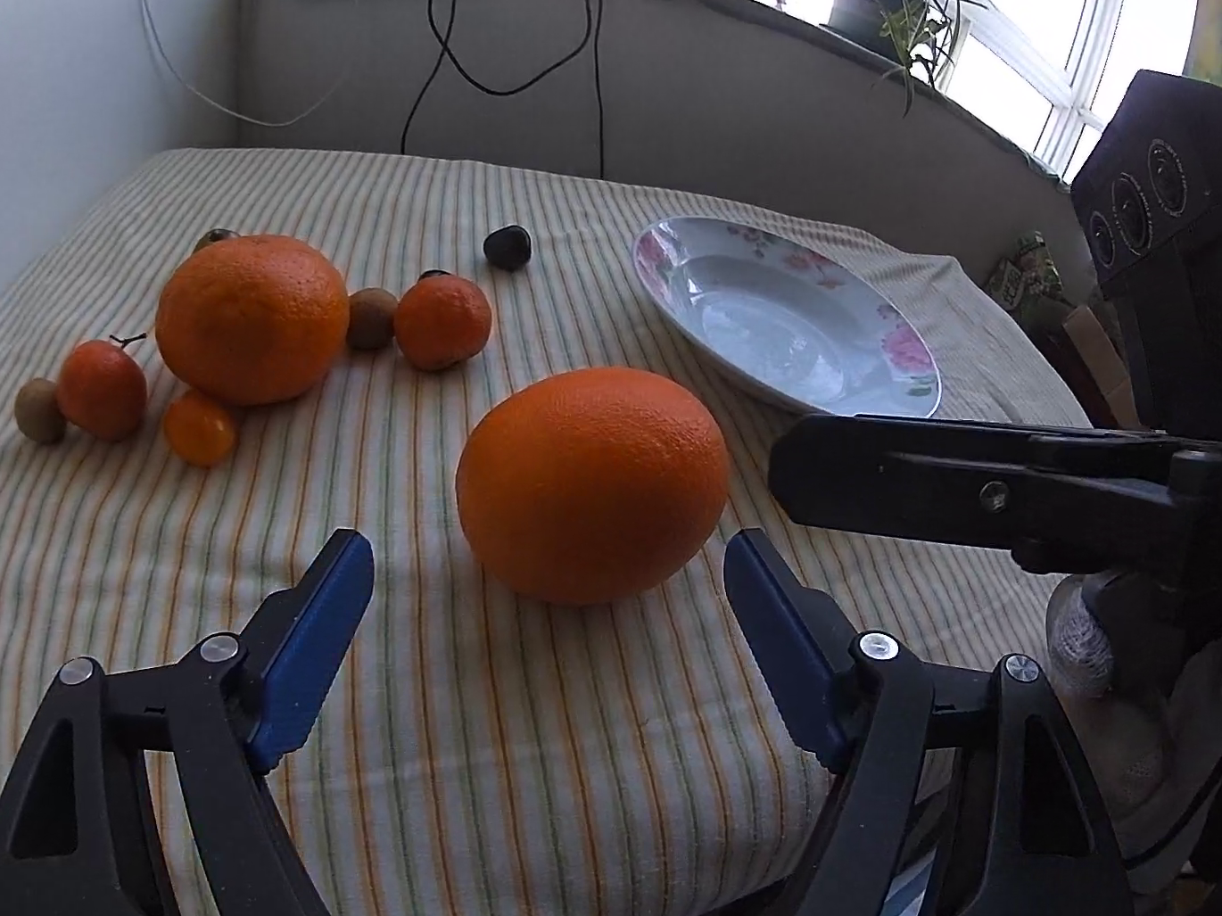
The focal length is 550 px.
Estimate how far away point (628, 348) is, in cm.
25.7
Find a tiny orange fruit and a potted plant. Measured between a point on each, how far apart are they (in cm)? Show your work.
Tiny orange fruit: pixel (443, 314), depth ≈ 20.1 cm
Potted plant: pixel (899, 4), depth ≈ 42.3 cm
Offset in the image plane ≈ 61.7 cm
Depth offset = 42.3 − 20.1 = 22.2 cm
Total distance = √(offset in the image plane² + depth offset²) = √(61.7² + 22.2²) = 65.6 cm
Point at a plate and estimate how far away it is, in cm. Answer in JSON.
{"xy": [765, 306], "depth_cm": 29.7}
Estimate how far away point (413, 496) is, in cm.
17.3
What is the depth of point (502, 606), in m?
0.15
